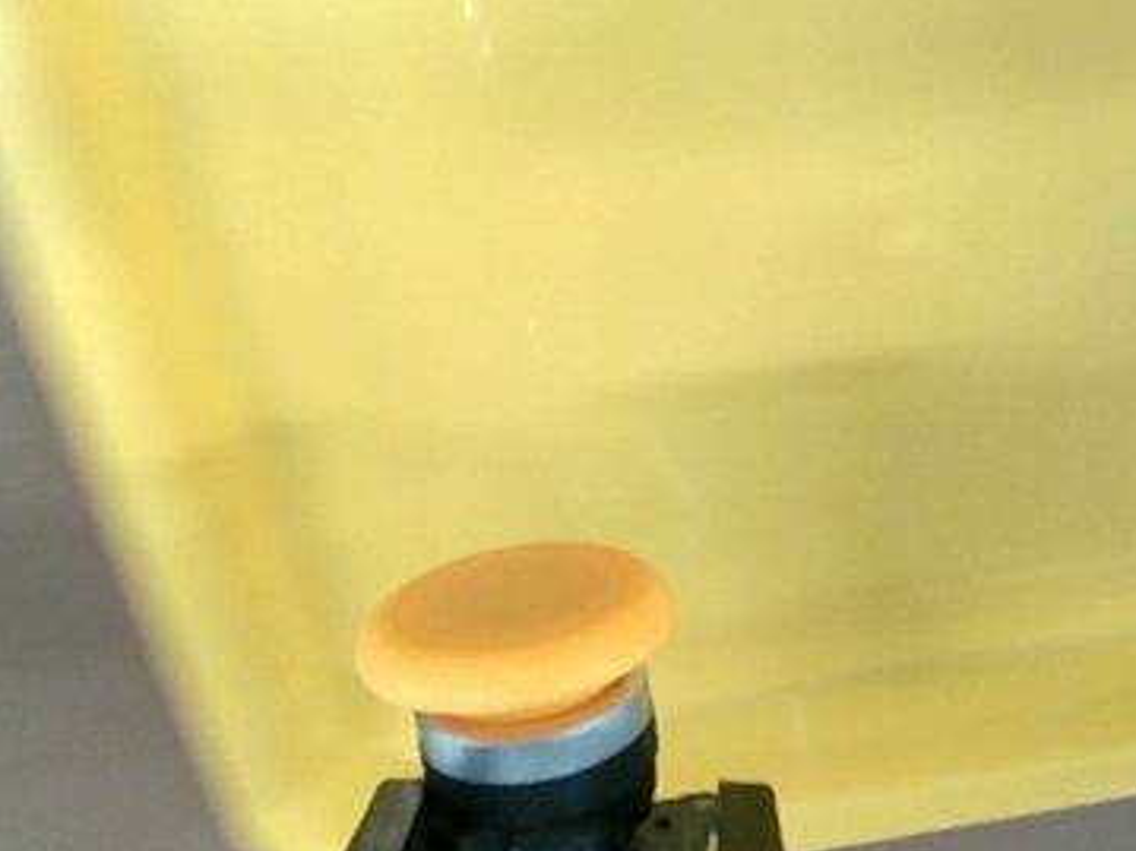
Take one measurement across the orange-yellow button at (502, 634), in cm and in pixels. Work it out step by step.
Actual size ≈ 3.8 cm
Opposite edges: (365, 634), (666, 634)
Size in pixels = 666 - 365 = 301 px
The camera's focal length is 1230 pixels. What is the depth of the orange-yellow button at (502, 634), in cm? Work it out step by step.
Depth = focal length * actual size / size in pixels = 1230 * 3.8 / 301 = 15.5 cm
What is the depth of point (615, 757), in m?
0.14
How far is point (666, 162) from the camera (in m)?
0.25
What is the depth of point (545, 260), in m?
0.26
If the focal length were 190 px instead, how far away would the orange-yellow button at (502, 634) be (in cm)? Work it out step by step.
Depth = focal length * actual size / size in pixels = 190 * 3.8 / 301 = 2.4 cm
